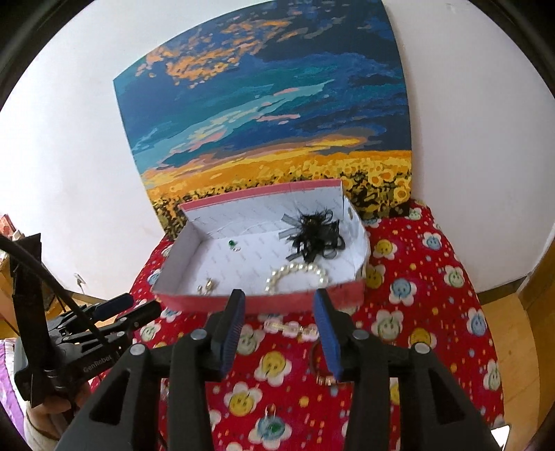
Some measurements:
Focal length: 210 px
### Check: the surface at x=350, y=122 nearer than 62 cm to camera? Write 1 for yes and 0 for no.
1

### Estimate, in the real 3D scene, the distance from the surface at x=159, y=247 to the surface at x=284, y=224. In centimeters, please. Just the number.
28.6

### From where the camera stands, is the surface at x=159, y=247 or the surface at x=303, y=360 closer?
surface at x=303, y=360

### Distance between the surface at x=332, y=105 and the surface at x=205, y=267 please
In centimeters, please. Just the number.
31.6

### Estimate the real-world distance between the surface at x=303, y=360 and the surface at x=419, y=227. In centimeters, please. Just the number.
26.8

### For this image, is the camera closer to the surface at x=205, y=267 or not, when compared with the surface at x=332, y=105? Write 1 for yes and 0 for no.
0

